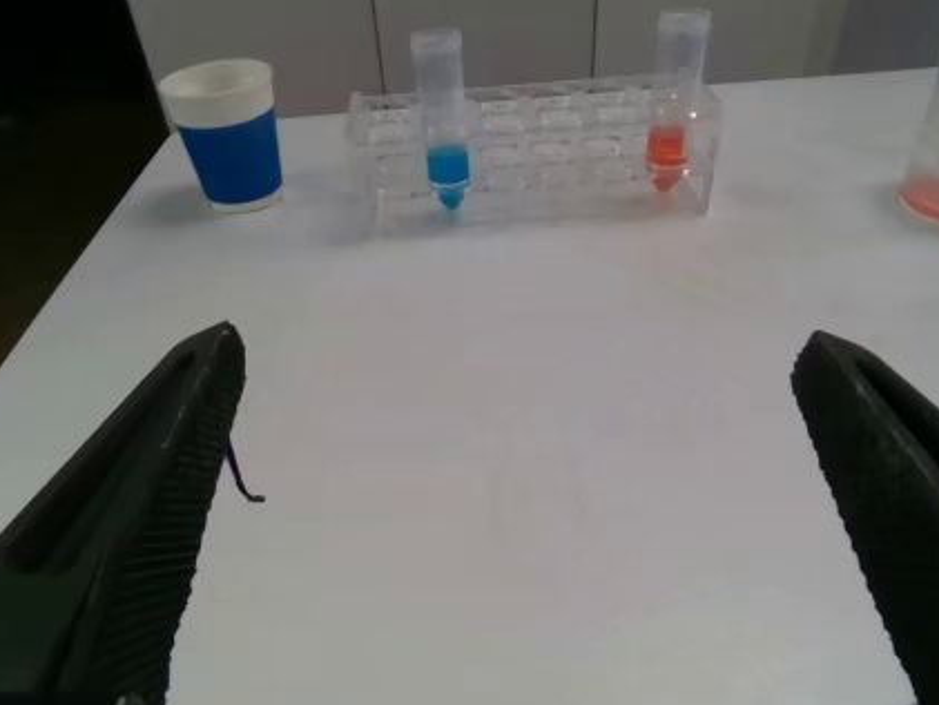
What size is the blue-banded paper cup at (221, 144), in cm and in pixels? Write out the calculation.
Real span ≈ 10.7 cm
Endpoints: (213, 63), (228, 209)
Span in pixels = √((228 - 213)² + (209 - 63)²) = 147 px
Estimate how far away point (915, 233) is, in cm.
44.8
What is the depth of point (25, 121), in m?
2.980
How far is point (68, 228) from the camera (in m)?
2.247
